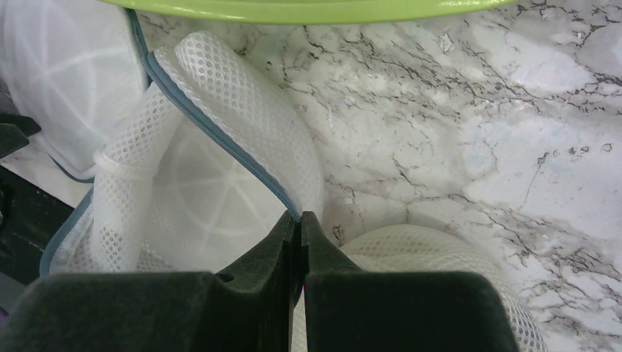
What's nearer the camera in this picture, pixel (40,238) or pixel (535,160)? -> pixel (535,160)
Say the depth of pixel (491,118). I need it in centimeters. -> approximately 20.4 centimeters
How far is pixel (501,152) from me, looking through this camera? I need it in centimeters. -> approximately 21.0 centimeters
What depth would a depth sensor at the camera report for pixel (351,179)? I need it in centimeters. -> approximately 23.5 centimeters
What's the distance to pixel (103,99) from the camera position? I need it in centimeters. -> approximately 20.0 centimeters
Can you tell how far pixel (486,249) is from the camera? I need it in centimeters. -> approximately 23.2 centimeters
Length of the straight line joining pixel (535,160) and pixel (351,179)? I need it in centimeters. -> approximately 12.2 centimeters
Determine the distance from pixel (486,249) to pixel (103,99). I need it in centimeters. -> approximately 28.2 centimeters
